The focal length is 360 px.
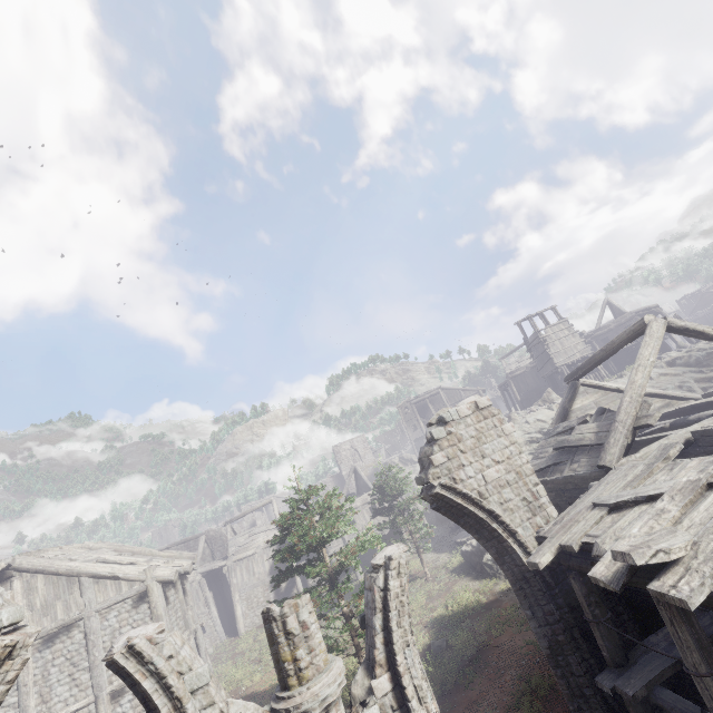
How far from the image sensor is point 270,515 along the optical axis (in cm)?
7956

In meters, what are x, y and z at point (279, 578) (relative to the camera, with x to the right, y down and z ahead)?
(-3.07, 8.82, 14.15)

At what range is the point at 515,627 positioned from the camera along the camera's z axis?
14.1 m

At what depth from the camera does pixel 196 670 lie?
605 cm

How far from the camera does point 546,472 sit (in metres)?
11.8

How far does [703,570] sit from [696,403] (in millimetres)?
11455

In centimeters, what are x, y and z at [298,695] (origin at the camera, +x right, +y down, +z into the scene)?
(-102, 592, 622)

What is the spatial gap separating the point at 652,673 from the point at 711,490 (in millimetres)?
3796

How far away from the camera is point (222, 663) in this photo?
23297 mm

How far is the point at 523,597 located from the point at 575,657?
1.40m

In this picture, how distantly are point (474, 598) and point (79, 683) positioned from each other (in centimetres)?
1675

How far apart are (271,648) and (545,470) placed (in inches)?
379

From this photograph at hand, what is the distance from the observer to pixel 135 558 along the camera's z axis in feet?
58.2

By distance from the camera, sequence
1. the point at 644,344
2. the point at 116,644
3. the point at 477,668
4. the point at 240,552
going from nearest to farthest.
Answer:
the point at 116,644 < the point at 644,344 < the point at 477,668 < the point at 240,552

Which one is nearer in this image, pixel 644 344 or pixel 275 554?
pixel 644 344

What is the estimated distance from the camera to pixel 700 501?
17.8ft

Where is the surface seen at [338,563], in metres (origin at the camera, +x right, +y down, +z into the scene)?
(-0.75, 8.42, 14.53)

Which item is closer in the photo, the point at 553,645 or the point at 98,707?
the point at 553,645

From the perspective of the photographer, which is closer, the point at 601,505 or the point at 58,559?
the point at 601,505

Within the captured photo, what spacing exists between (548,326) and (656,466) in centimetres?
2977

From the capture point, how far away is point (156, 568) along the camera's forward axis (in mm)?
15625

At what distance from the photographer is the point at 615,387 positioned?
14.8 metres

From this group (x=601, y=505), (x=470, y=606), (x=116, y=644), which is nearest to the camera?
(x=116, y=644)
